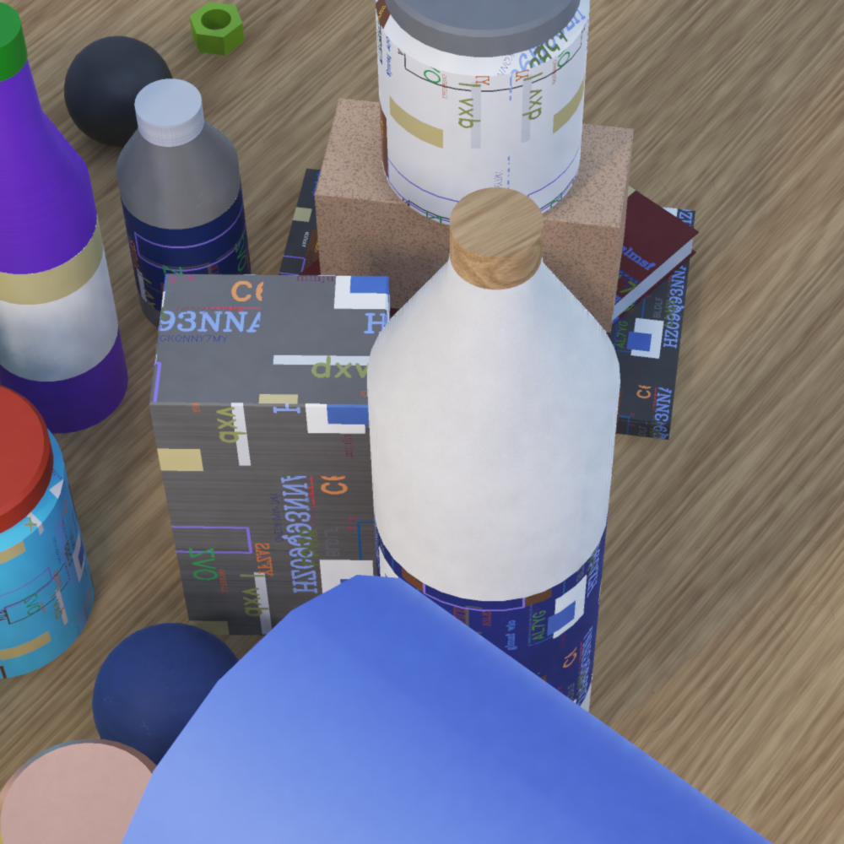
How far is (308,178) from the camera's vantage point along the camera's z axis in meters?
1.12

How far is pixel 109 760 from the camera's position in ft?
2.62

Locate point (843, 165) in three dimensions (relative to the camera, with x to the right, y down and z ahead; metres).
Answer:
(0.218, -0.133, 1.139)

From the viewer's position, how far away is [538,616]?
0.81 meters

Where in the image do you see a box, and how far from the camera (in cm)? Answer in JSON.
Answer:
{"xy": [266, 439], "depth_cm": 85.5}

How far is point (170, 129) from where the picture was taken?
3.216 feet

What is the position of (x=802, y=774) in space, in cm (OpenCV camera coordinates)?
(16.0, 14.9, 92.9)

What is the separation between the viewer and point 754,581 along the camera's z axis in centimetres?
98.7

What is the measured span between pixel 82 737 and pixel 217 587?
0.285 feet

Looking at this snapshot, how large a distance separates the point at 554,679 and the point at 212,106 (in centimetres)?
44.3

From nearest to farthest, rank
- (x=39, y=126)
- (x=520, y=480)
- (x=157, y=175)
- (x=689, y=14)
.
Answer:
1. (x=520, y=480)
2. (x=39, y=126)
3. (x=157, y=175)
4. (x=689, y=14)

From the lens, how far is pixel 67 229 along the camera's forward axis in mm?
940

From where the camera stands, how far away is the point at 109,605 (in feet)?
3.23

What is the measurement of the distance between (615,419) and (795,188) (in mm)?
402

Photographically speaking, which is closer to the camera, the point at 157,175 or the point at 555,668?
the point at 555,668

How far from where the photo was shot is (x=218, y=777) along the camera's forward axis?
45.0 centimetres

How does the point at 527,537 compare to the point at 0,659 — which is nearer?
the point at 527,537

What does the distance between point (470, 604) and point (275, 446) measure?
0.11 m
